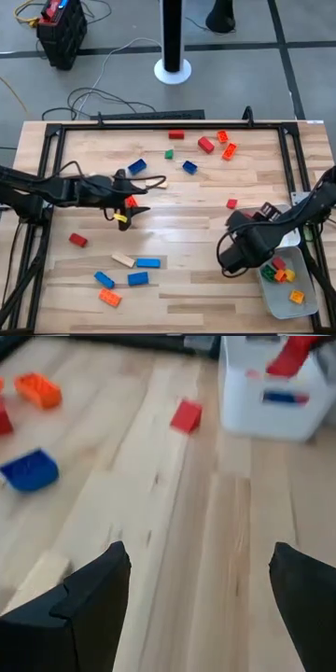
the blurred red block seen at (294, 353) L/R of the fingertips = right
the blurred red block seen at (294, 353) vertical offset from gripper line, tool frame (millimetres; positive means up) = +103
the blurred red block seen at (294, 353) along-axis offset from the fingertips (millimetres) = 277
